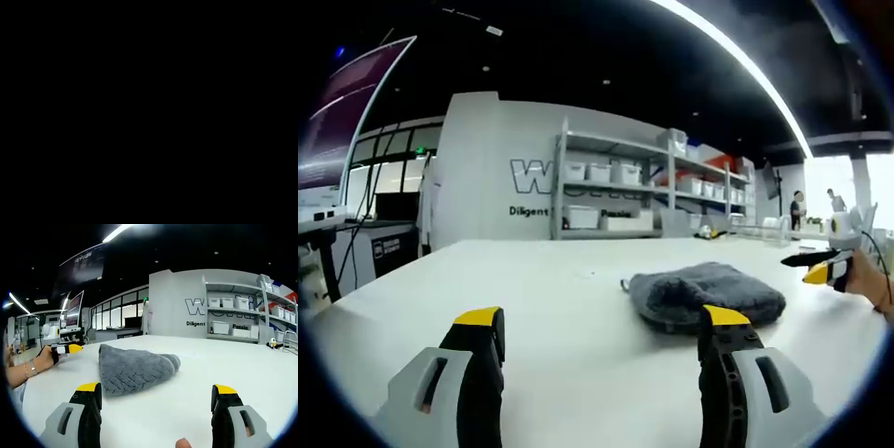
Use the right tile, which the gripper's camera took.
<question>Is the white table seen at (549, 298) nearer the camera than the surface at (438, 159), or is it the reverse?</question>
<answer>white table seen at (549, 298)</answer>
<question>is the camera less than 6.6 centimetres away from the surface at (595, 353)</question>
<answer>No.</answer>
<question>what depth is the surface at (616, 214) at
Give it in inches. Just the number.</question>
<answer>118.4</answer>
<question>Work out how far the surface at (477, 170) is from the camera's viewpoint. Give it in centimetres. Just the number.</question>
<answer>215.7</answer>
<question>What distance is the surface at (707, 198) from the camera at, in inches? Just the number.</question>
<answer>116.8</answer>
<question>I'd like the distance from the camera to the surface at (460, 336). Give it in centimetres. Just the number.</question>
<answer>6.9</answer>
